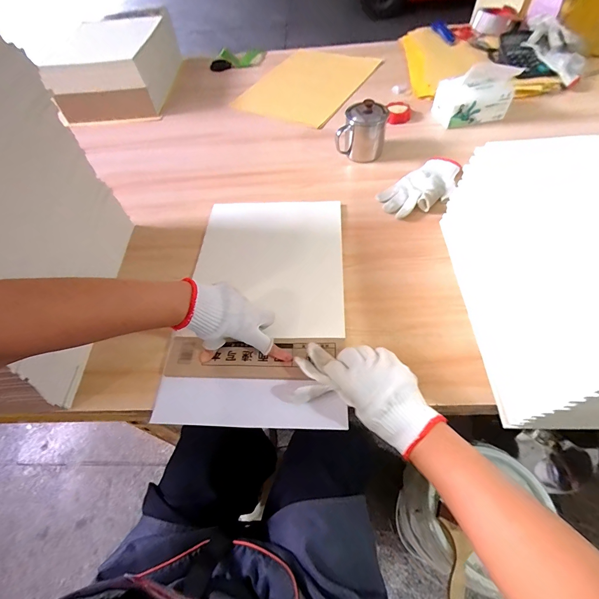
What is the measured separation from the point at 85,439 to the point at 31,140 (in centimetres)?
114.9

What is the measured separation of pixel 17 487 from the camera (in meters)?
1.153

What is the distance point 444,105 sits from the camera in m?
0.774

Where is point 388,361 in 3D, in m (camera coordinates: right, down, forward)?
(0.108, 0.076, 0.396)

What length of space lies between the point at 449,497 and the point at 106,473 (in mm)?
1265

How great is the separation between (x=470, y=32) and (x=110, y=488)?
1.918 m

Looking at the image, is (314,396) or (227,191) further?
(227,191)

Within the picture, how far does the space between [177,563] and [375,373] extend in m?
0.377

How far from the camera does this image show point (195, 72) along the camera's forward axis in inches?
39.51

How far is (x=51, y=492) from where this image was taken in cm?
115.9

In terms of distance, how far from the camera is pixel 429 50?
971 millimetres

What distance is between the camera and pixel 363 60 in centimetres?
97.3

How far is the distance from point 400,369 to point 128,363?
39.4 cm

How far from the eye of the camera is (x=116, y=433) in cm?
120.1

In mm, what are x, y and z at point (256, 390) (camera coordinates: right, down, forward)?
(-59, 125, 451)

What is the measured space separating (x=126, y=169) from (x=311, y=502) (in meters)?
0.800

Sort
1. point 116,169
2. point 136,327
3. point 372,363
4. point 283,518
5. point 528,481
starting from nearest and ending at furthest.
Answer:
point 136,327, point 372,363, point 283,518, point 528,481, point 116,169

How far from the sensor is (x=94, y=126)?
2.971 feet

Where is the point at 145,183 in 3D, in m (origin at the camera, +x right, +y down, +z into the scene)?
(-0.355, -0.267, 0.754)

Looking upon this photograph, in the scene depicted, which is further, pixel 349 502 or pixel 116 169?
pixel 116 169

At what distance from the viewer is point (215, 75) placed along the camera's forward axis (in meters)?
1.054

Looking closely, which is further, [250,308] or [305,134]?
[305,134]

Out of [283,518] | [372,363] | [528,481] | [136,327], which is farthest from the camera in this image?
[528,481]
